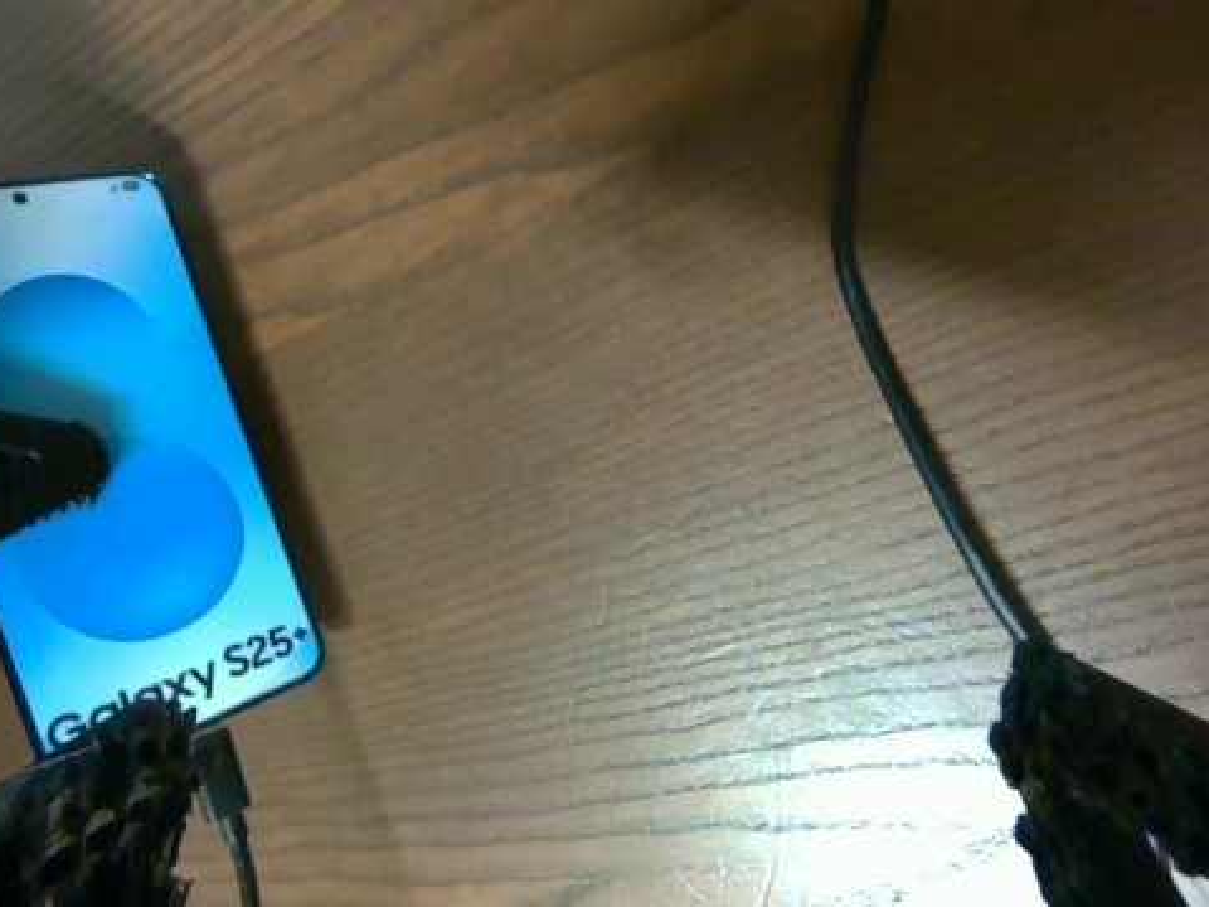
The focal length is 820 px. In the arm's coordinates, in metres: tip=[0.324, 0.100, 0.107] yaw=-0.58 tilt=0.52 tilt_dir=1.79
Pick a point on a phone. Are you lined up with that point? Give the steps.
Phone: at (28, 275)
Spot straight below the gripper: (745, 556)
Gap right in the picture ≈ -0.182 m
Gap up in the picture ≈ 0.072 m
Picture right, in the arm's axes = (cos(yaw), sin(yaw)) = (cos(-0.58), sin(-0.58)) = (0.836, -0.548)
Picture up, in the arm's axes = (-sin(yaw), cos(yaw)) = (0.548, 0.836)
Move = gap right × picture right + gap up × picture up = -0.182 × (0.836, -0.548) + 0.072 × (0.548, 0.836) = (-0.113, 0.160) m
Target = tip + move = (0.324, 0.100) + (-0.113, 0.160) = (0.211, 0.260) m
Length of the move = √((-0.113)² + 0.160²) = 0.196 m
Lined up (within 0.02 m)? 0.196 ≥ 0.02, so no
